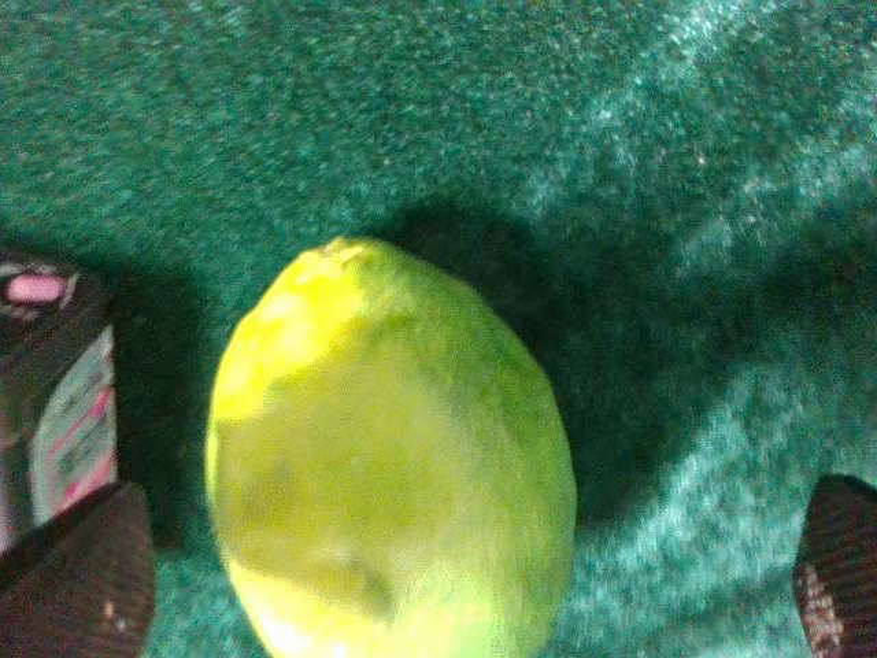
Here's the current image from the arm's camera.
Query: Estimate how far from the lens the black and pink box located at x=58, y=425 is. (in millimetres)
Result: 151
